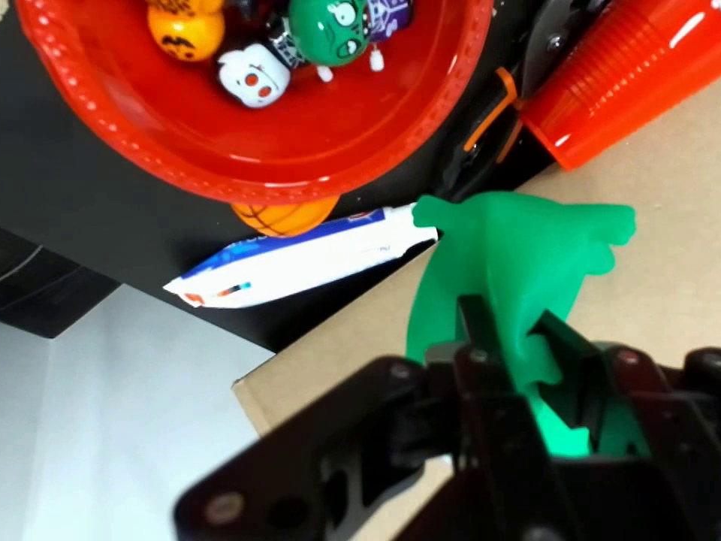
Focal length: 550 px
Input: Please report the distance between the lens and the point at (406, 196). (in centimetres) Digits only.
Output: 37.8
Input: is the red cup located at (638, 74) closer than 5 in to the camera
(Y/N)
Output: N
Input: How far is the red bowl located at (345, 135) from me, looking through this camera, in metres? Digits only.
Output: 0.270
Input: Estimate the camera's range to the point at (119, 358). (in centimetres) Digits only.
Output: 124.6
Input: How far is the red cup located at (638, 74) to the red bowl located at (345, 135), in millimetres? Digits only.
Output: 162
